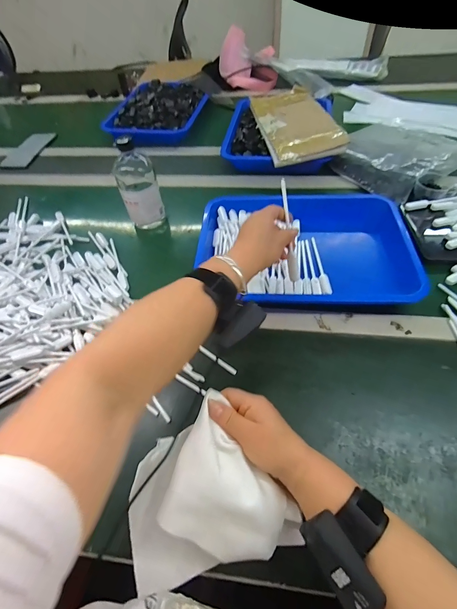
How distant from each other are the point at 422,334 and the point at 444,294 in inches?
3.98

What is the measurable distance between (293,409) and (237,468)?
12.7 centimetres

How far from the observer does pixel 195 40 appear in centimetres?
194.3

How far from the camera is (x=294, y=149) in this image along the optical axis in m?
0.690

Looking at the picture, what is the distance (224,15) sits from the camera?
6.138 ft

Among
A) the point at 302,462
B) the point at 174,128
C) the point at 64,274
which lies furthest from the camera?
the point at 174,128

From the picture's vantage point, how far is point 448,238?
0.543 metres

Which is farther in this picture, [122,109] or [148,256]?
[122,109]

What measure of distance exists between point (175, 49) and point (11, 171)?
3.668 feet

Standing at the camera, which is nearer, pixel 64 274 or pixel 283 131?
pixel 64 274

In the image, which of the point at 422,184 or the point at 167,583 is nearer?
the point at 167,583

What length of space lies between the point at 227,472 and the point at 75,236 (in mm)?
554

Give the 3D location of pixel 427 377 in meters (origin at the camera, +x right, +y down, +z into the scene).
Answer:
(0.270, 0.099, 0.410)

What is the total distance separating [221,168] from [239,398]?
0.590 metres

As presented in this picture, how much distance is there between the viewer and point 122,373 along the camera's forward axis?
10.02 inches

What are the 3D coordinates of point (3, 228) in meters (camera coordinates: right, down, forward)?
(-0.503, -0.170, 0.675)

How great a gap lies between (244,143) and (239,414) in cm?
68.5

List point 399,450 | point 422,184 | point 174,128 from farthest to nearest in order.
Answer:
point 174,128 → point 422,184 → point 399,450

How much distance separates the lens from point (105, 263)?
1.892ft

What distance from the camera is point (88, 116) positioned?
107.6 centimetres

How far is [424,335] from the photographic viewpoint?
446 mm

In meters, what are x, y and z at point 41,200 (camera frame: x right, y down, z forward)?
(-0.460, -0.255, 0.744)

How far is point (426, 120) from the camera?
0.853 metres
